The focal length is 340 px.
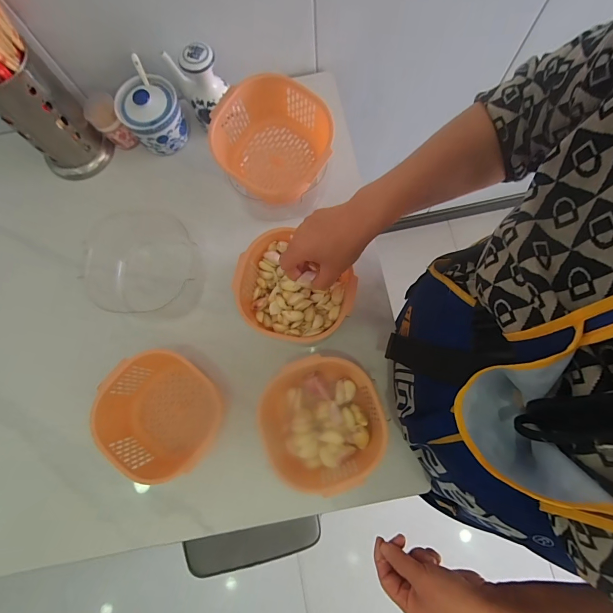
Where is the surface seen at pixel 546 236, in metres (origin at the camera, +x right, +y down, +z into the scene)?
(0.158, -0.046, 0.222)

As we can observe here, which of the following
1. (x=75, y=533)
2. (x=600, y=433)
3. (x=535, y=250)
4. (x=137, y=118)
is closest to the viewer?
(x=600, y=433)

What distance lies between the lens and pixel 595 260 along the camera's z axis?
19.7 cm

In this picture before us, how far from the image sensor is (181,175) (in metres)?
0.584

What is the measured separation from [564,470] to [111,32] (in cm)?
76.2

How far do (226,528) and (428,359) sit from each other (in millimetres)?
366

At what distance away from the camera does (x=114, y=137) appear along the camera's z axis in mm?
571

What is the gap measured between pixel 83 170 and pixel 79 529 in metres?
0.571

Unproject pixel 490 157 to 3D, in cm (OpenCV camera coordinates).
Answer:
(17.9, -14.3, 33.3)

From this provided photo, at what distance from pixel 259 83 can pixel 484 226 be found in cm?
90.5

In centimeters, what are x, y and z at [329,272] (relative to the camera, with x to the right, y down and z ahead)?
(2.7, -3.8, 39.0)

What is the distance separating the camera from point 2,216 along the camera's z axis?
1.934 feet

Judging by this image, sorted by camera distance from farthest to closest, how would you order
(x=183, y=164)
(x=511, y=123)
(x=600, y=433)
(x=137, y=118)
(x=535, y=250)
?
(x=183, y=164) > (x=137, y=118) > (x=511, y=123) > (x=535, y=250) > (x=600, y=433)

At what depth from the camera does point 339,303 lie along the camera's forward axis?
0.467 metres

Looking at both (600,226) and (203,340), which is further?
(203,340)

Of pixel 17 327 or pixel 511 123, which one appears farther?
pixel 17 327

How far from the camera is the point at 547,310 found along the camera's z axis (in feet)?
0.673

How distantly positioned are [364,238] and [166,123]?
387 mm

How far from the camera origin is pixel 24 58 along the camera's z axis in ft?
1.484

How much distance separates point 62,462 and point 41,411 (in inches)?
3.35

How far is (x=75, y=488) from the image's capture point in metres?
0.473

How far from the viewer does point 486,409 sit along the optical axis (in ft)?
0.809
